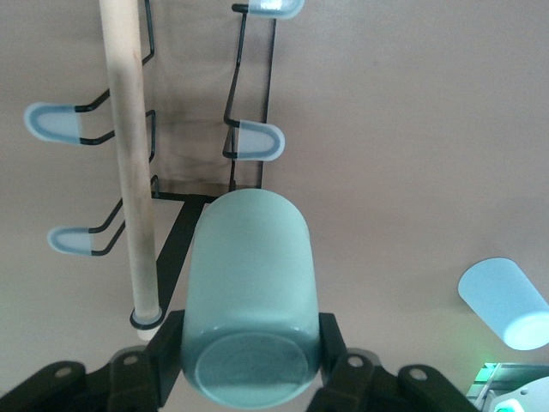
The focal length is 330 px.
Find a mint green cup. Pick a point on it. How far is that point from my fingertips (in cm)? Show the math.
Where the fingertips would meet: at (254, 328), depth ≈ 16.4 cm
Mint green cup: at (250, 347), depth ≈ 12.0 cm
Forward = object depth − fingertip depth = 12.0 − 16.4 = -4.4 cm
Right of the fingertips ≈ 0.1 cm
Down from the fingertips ≈ -0.9 cm
Straight-line distance = √(forward² + right² + down²) = √((-4.4)² + 0.1² + (-0.9)²) = 4.5 cm
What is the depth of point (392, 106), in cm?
31.2
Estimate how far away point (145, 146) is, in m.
0.146
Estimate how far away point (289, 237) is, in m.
0.161
